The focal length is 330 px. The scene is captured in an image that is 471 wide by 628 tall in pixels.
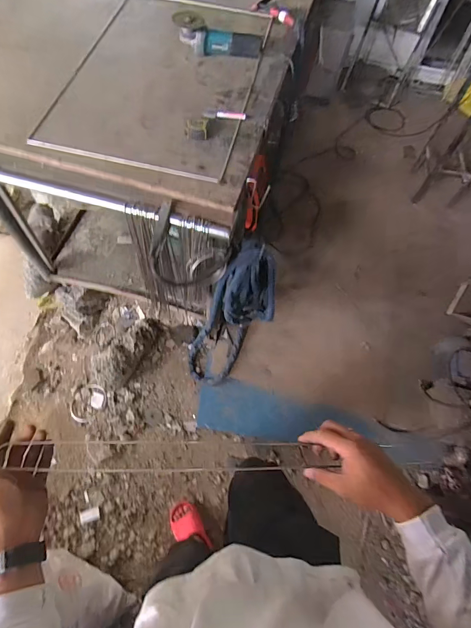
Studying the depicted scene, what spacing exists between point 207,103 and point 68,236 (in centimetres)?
98.3

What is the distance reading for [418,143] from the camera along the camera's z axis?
2.255 metres

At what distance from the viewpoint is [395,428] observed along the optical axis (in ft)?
4.812

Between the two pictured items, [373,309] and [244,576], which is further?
[373,309]

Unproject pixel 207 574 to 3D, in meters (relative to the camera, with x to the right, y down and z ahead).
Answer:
(-0.043, 0.388, 0.463)

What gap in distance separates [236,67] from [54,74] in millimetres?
591

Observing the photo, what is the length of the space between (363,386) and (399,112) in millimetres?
1971

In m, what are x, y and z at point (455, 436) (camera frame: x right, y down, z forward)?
(0.843, 0.480, 1.302)

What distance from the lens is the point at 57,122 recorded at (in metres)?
0.999

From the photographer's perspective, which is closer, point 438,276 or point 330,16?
point 330,16

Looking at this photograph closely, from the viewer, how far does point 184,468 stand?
4.445 ft

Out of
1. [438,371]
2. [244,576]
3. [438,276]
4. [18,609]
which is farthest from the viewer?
[438,276]

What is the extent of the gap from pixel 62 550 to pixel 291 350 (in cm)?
124.1

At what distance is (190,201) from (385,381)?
1171 millimetres

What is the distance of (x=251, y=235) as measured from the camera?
173.3cm

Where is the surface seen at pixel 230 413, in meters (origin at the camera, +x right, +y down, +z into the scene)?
(-0.025, 0.446, 1.437)

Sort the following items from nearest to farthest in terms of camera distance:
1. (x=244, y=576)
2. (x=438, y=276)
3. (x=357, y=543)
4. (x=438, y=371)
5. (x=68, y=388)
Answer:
(x=244, y=576) < (x=357, y=543) < (x=438, y=371) < (x=68, y=388) < (x=438, y=276)

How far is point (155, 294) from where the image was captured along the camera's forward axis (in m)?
1.195

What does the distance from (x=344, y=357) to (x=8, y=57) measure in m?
1.683

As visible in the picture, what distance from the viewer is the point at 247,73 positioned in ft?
3.811

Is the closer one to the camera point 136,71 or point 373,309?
point 136,71

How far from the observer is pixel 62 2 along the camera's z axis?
1.310 meters

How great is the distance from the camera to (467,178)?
188.7cm
